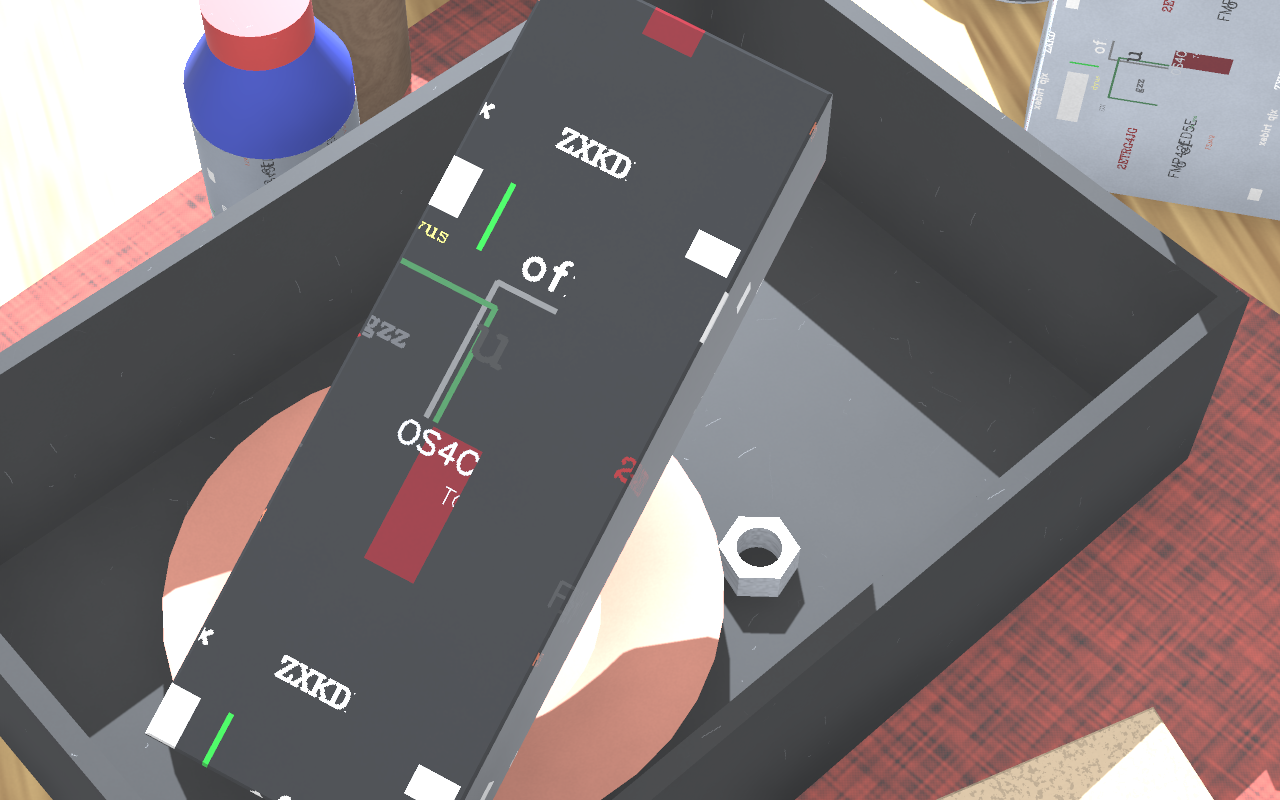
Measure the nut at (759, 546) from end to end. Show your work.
Physical size ≈ 2.1 cm
Opposite edges: (759, 517), (759, 595)
Apparent size = 595 − 517 = 78 px
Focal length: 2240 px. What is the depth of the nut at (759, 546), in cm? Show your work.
Distance from the camera = focal length × physical size ÷ apparent size = 2240 × 2.1 ÷ 78 = 60.3 cm
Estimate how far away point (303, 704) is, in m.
0.489
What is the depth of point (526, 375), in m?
0.495
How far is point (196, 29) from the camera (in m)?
0.736
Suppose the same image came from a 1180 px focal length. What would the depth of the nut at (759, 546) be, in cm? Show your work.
Distance from the camera = focal length × physical size ÷ apparent size = 1180 × 2.1 ÷ 78 = 31.8 cm
